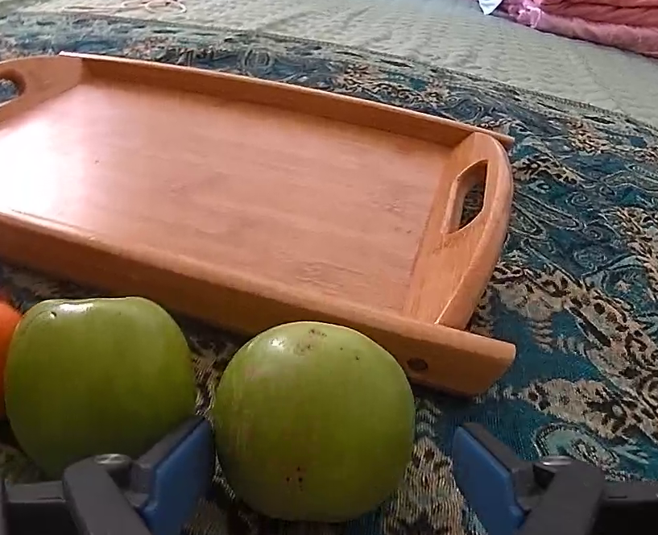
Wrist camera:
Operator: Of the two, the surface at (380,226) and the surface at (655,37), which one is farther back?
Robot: The surface at (655,37) is farther.
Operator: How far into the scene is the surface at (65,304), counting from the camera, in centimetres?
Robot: Estimated at 14.0cm.
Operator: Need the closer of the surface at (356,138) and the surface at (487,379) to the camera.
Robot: Closer: the surface at (487,379)
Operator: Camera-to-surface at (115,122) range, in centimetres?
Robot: Depth: 38.2cm.
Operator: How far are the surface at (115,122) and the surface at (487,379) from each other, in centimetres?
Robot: The distance is about 30.1cm.
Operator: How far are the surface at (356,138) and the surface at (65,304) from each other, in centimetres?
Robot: Roughly 29.3cm.
